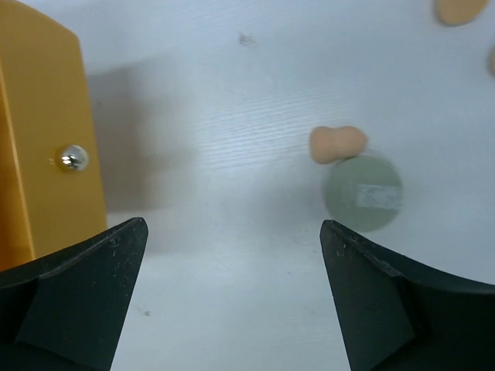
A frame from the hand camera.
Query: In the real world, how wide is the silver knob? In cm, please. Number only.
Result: 2.2
